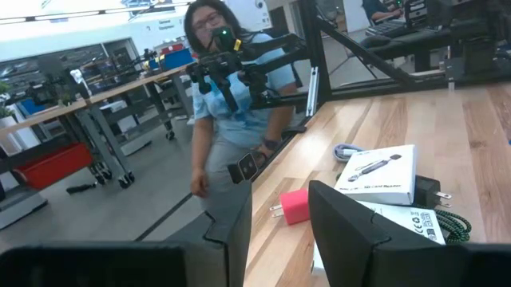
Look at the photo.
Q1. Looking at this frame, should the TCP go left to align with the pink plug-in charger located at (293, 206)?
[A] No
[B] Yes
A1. A

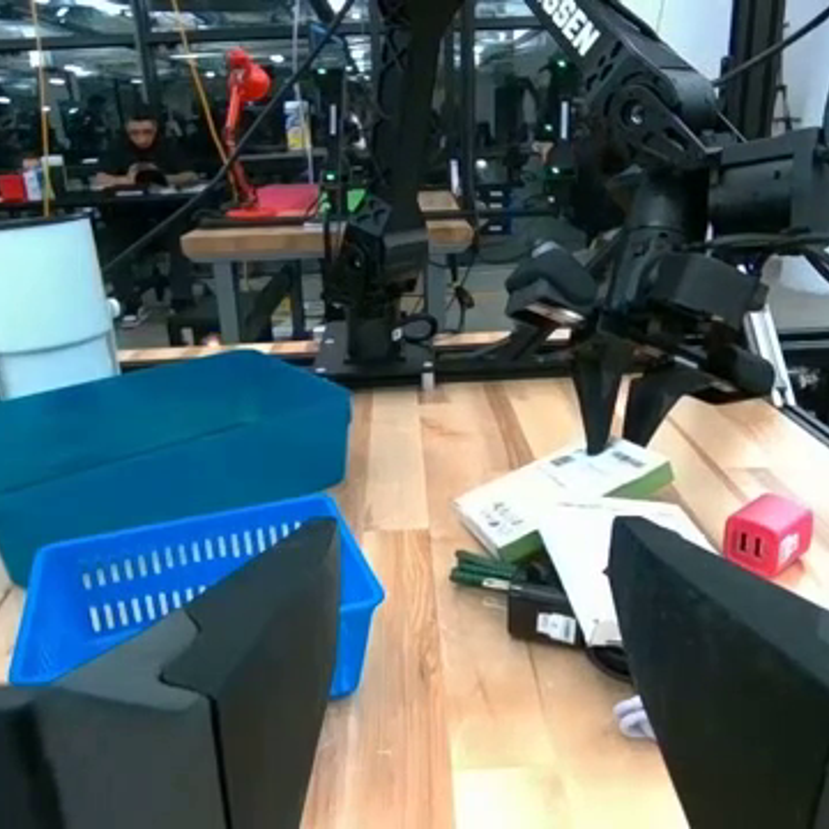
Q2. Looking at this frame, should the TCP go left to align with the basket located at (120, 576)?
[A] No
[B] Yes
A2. B

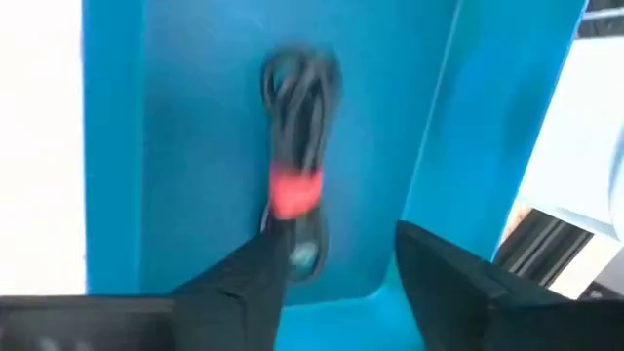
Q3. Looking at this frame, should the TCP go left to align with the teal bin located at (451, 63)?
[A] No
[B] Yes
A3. A

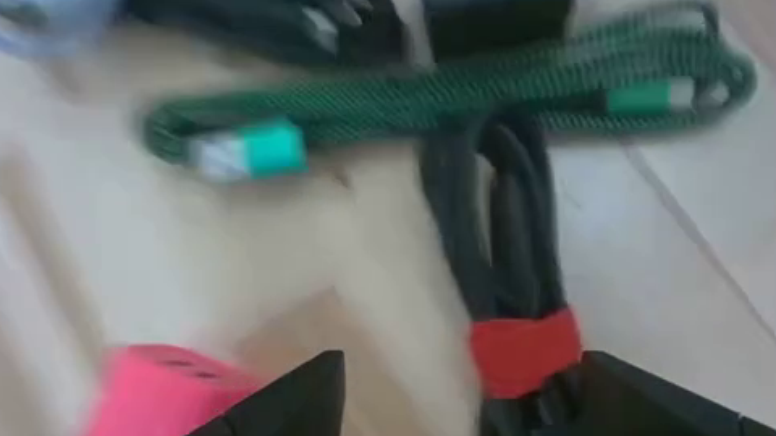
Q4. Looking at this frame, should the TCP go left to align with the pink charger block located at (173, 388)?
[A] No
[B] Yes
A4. B

